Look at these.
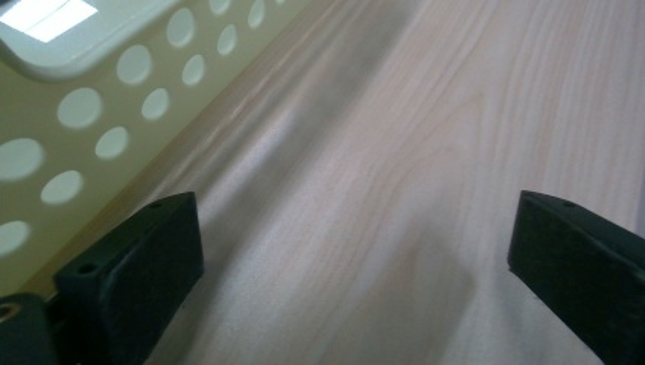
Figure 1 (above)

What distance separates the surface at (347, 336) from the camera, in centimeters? 9.5
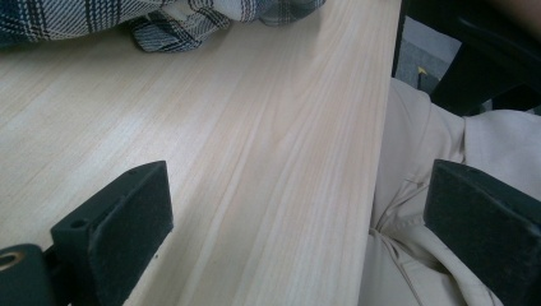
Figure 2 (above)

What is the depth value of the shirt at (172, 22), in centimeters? 15.5
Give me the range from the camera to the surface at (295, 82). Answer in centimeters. 19.8
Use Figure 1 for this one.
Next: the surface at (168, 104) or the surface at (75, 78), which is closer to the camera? surface at (75, 78)
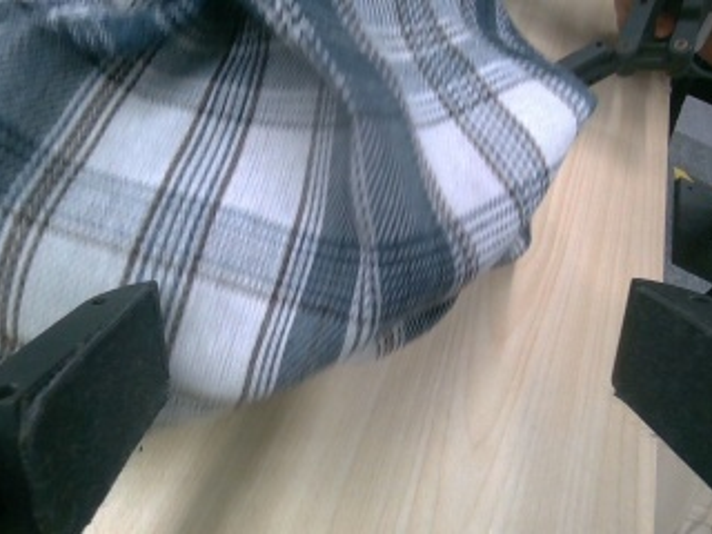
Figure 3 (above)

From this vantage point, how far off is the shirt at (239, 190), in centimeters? 10.1
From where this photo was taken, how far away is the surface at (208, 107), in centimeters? 10.8
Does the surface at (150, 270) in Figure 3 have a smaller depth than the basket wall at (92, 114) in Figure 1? no
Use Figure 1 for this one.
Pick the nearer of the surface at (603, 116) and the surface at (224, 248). surface at (224, 248)
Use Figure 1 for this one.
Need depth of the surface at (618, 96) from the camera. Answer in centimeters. 14.7
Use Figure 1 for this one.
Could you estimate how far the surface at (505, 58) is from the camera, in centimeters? 14.7
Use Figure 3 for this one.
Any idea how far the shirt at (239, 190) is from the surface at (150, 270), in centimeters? 2.4
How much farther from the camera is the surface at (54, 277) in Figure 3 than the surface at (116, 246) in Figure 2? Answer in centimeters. 2.9
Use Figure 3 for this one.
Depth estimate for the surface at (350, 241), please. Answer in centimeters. 9.8
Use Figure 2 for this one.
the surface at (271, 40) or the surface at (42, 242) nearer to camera surface at (42, 242)
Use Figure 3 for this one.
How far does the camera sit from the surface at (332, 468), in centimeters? 15.4
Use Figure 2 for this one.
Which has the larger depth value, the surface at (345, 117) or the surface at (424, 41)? surface at (424, 41)
